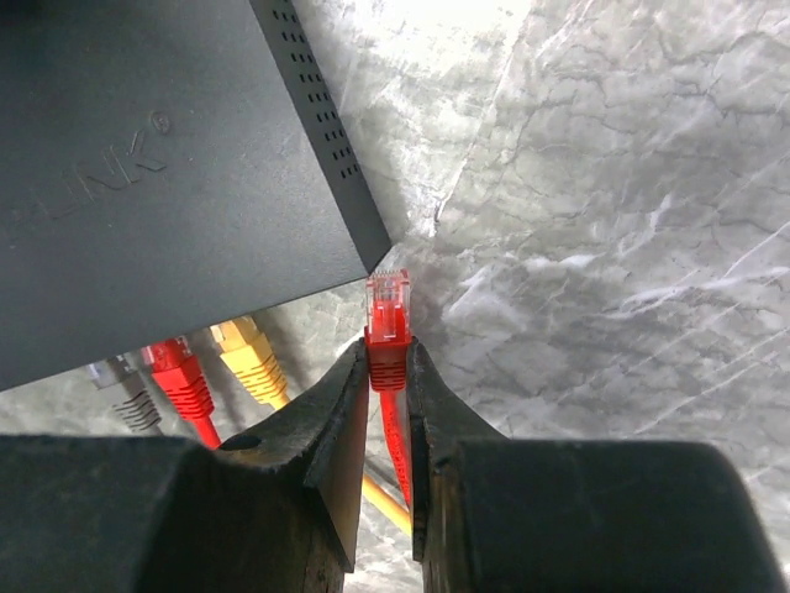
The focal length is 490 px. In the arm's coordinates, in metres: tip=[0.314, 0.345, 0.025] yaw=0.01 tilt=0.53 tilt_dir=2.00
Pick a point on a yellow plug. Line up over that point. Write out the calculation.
Yellow plug: at (247, 351)
Where the gripper would land: (386, 354)
Gap right in the image ~ -0.044 m
Gap up in the image ~ -0.002 m
Image right, in the arm's axes = (cos(yaw), sin(yaw)) = (cos(0.01), sin(0.01)) = (1.000, 0.010)
Image up, in the arm's axes = (-sin(yaw), cos(yaw)) = (-0.010, 1.000)
Move = gap right * image right + gap up * image up = -0.044 * (1.000, 0.010) + (-0.002) * (-0.010, 1.000) = (-0.044, -0.002) m
New position = tip + move = (0.314, 0.345) + (-0.044, -0.002) = (0.270, 0.343) m
Distance to move = sqrt((-0.044)**2 + (-0.002)**2) = 0.044 m
Lined up already (within 0.02 m)? 0.044 >= 0.02, so no
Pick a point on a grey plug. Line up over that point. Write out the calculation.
Grey plug: at (124, 393)
Where the gripper would land: (386, 354)
Gap right in the image ~ -0.099 m
Gap up in the image ~ -0.027 m
Image right, in the arm's axes = (cos(yaw), sin(yaw)) = (cos(0.01), sin(0.01)) = (1.000, 0.010)
Image up, in the arm's axes = (-sin(yaw), cos(yaw)) = (-0.010, 1.000)
Move = gap right * image right + gap up * image up = -0.099 * (1.000, 0.010) + (-0.027) * (-0.010, 1.000) = (-0.099, -0.028) m
New position = tip + move = (0.314, 0.345) + (-0.099, -0.028) = (0.215, 0.317) m
Distance to move = sqrt((-0.099)**2 + (-0.028)**2) = 0.103 m
Lined up already (within 0.02 m)? 0.103 >= 0.02, so no
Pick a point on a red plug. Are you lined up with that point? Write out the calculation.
Red plug: at (388, 307)
Where the gripper would land: (386, 354)
Gap right in the image ~ 0.000 m
Gap up in the image ~ 0.015 m
Image right, in the arm's axes = (cos(yaw), sin(yaw)) = (cos(0.01), sin(0.01)) = (1.000, 0.010)
Image up, in the arm's axes = (-sin(yaw), cos(yaw)) = (-0.010, 1.000)
Move = gap right * image right + gap up * image up = 0.000 * (1.000, 0.010) + 0.015 * (-0.010, 1.000) = (0.000, 0.015) m
New position = tip + move = (0.314, 0.345) + (0.000, 0.015) = (0.314, 0.360) m
Distance to move = sqrt(0.000**2 + 0.015**2) = 0.015 m
Lined up (within 0.02 m)? 0.015 < 0.02, so yes
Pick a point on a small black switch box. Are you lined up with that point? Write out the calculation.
Small black switch box: at (148, 161)
Where the gripper would land: (386, 354)
Gap right in the image ~ -0.057 m
Gap up in the image ~ 0.059 m
Image right, in the arm's axes = (cos(yaw), sin(yaw)) = (cos(0.01), sin(0.01)) = (1.000, 0.010)
Image up, in the arm's axes = (-sin(yaw), cos(yaw)) = (-0.010, 1.000)
Move = gap right * image right + gap up * image up = -0.057 * (1.000, 0.010) + 0.059 * (-0.010, 1.000) = (-0.058, 0.058) m
New position = tip + move = (0.314, 0.345) + (-0.058, 0.058) = (0.256, 0.403) m
Distance to move = sqrt((-0.058)**2 + 0.058**2) = 0.082 m
Lined up (within 0.02 m)? 0.082 >= 0.02, so no
